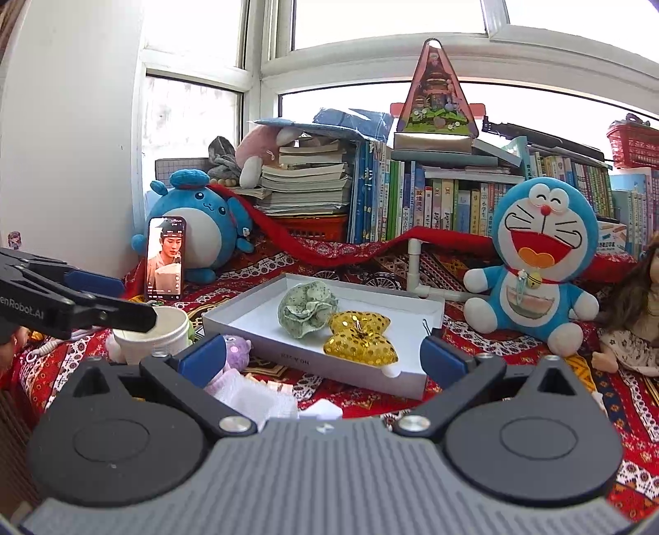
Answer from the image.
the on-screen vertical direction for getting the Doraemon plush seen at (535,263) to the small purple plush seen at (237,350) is down
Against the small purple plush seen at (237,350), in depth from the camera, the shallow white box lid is farther.
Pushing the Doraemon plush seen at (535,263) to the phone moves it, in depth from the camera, farther
